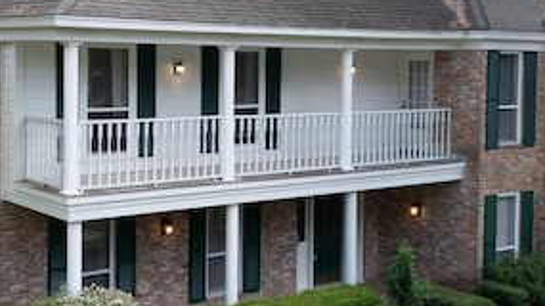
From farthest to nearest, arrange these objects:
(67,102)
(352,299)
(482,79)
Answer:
(482,79)
(352,299)
(67,102)

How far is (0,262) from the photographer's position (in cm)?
1170

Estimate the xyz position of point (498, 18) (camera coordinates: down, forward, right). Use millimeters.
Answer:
(-2555, 15457, 4238)

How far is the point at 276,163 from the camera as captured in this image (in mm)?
13349

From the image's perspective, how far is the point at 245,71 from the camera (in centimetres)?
1391

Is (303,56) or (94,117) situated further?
(303,56)

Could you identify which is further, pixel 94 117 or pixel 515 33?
pixel 515 33

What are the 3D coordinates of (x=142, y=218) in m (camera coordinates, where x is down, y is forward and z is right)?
(1.06, 12.93, -2.10)

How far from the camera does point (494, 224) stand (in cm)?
1533

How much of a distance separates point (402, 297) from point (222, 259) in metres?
3.19

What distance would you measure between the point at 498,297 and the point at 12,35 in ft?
29.1

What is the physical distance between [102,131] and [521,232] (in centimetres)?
852

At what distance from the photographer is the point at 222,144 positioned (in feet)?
39.9

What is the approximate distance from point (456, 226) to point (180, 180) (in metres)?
5.91

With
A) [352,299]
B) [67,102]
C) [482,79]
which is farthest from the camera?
[482,79]

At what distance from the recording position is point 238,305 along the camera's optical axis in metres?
11.8

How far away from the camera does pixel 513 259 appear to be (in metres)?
15.6

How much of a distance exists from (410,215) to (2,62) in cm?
831

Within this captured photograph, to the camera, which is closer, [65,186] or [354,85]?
[65,186]

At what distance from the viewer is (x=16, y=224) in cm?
1185

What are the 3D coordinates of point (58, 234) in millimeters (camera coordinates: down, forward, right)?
(1236, 12158, -3262)

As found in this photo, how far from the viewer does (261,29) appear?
1222 centimetres

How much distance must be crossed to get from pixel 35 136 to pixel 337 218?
659cm
